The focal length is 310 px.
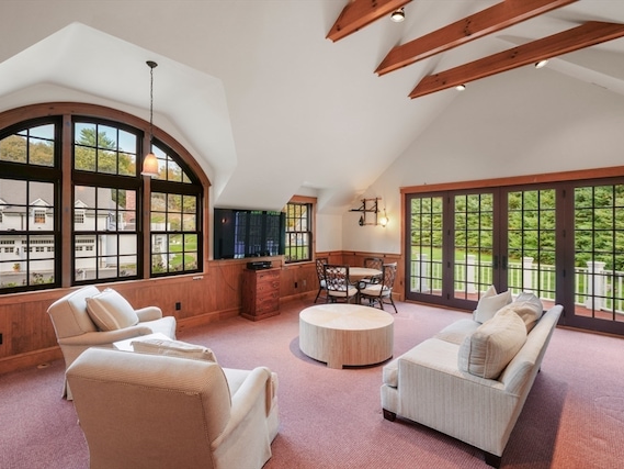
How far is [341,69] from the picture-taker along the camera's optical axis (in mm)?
3859

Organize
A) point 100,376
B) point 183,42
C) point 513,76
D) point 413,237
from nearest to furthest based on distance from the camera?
point 100,376 → point 183,42 → point 513,76 → point 413,237

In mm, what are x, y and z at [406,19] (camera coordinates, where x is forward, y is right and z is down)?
(3696, 1108, -2548)

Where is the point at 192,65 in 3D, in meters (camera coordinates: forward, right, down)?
(2.97, -1.18, -1.66)

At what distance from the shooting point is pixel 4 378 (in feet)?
9.77

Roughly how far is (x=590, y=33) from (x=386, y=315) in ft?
12.5

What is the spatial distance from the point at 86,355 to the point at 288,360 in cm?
240

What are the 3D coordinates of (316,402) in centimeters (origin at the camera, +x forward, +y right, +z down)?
(269, 3, 147)

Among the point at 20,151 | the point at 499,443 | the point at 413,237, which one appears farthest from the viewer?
the point at 413,237

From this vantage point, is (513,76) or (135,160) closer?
(135,160)

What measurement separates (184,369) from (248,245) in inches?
163

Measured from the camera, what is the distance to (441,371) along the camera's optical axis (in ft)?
7.27

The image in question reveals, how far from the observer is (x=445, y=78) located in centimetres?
469

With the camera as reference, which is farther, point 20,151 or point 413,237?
point 413,237

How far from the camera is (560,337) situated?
14.8ft

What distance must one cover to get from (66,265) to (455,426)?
14.0 ft

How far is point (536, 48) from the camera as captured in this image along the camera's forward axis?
3920mm

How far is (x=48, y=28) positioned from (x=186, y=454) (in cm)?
305

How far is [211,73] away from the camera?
3.11 meters

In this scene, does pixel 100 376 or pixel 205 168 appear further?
pixel 205 168

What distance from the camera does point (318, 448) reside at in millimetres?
2131

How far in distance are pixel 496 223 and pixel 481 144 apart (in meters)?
1.42

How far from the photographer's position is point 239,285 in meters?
5.40
